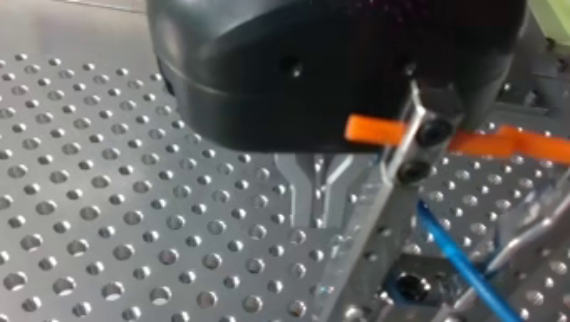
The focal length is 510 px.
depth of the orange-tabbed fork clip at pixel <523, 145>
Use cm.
7.3 centimeters.

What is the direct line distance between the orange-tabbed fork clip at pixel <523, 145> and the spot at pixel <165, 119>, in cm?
24.5 centimeters.

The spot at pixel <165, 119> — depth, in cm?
29.4 centimeters.

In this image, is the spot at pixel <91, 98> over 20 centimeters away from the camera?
Yes.

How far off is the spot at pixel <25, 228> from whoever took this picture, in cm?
23.0 centimeters.

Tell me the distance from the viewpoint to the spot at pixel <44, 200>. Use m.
0.242 meters.

